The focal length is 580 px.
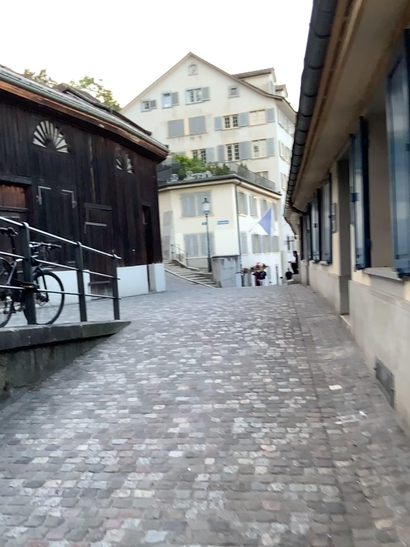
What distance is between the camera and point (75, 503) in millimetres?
2907

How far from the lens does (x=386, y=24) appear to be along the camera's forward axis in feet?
10.7

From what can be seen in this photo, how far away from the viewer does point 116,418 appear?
4.14 m

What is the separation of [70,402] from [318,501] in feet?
7.84

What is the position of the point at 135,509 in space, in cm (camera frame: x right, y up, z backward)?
(-34, -116, -282)

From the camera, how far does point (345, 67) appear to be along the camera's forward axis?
400cm

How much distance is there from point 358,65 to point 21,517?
3.38 meters

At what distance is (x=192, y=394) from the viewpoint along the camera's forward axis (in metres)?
4.69

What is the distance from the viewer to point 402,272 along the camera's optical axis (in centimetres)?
319

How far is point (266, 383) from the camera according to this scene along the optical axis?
4.93m

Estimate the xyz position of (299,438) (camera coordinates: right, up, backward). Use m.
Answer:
(0.59, -1.03, -3.62)

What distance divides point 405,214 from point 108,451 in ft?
7.29

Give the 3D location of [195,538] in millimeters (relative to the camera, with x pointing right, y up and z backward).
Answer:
(-41, -1172, -2525)

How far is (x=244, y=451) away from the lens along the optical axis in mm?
3455

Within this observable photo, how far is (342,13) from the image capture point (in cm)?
322
